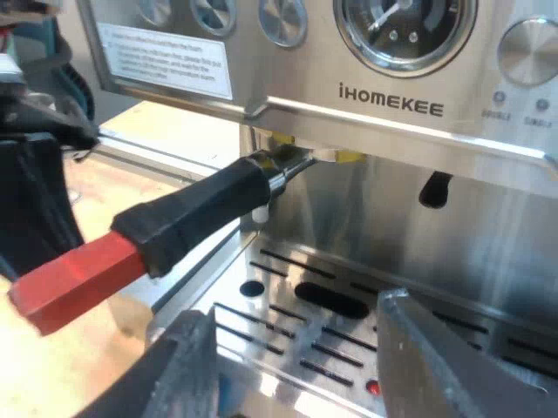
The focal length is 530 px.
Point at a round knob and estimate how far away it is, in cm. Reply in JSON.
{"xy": [527, 48], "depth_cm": 15.8}
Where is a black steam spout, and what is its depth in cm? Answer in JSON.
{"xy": [434, 187], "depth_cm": 26.7}
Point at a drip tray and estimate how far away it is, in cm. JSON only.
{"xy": [288, 322], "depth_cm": 36.4}
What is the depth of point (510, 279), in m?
0.345
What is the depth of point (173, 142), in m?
0.656
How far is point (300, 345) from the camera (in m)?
0.348
